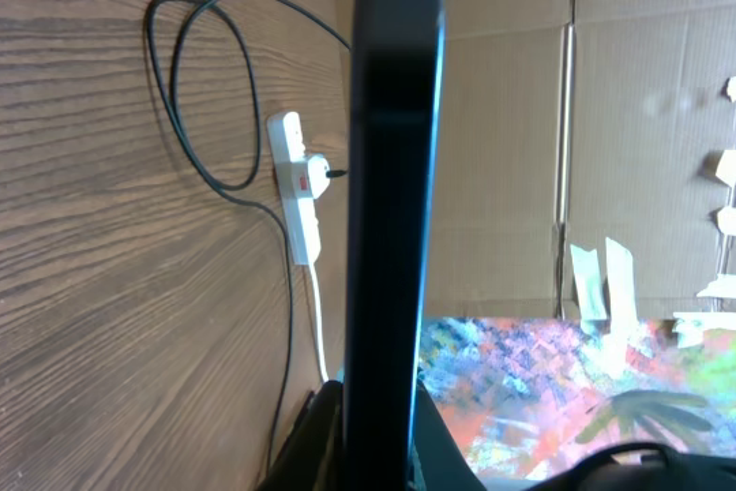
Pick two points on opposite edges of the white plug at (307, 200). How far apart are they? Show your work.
Real size ≈ 20.0 cm
Opposite edges: (291, 113), (318, 253)
Size in the image = √((318 - 291)² + (253 - 113)²) = 143 px
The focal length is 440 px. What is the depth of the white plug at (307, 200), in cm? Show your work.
Depth = focal length × real size / size in the image = 440 × 20.0 / 143 = 61.5 cm
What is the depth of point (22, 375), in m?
0.234
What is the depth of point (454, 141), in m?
0.921
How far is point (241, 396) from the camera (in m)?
0.467
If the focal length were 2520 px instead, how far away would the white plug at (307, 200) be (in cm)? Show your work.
Depth = focal length × real size / size in the image = 2520 × 20.0 / 143 = 352.4 cm
